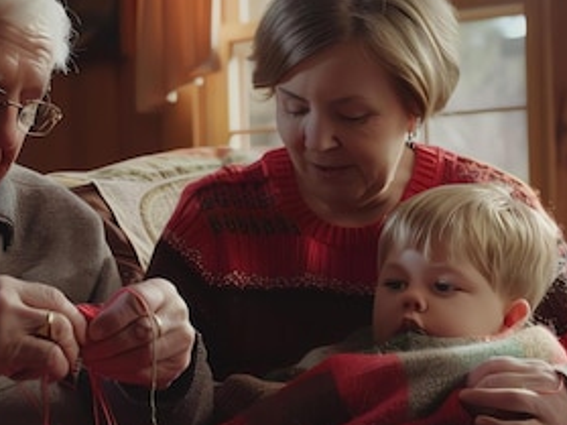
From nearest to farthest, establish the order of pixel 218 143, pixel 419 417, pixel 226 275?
pixel 419 417
pixel 226 275
pixel 218 143

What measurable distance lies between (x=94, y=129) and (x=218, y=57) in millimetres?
725

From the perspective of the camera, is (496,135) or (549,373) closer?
(549,373)

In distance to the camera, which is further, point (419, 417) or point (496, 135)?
point (496, 135)

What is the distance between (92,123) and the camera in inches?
152

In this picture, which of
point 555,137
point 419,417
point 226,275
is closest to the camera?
point 419,417

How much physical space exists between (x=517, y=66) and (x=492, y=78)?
0.24 ft

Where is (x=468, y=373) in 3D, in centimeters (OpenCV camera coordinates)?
(21, 18, 129)

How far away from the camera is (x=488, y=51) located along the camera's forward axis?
125 inches

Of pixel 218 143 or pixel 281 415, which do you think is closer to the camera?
pixel 281 415

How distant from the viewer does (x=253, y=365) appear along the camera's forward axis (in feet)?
5.03

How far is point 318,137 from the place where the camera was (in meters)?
1.46

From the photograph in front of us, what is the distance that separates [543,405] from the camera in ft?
4.11

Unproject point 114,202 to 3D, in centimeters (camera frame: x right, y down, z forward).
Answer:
(-28, -2, 181)

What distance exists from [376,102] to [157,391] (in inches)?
19.0

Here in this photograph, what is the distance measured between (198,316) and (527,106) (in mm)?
1764

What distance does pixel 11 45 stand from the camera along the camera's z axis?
4.18 ft

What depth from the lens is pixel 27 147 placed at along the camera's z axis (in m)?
3.97

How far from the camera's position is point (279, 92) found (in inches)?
59.8

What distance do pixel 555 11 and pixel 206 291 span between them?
176cm

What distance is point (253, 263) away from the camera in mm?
1543

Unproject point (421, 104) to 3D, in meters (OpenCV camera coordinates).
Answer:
(0.18, -0.14, 1.51)

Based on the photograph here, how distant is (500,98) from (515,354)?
1.91m
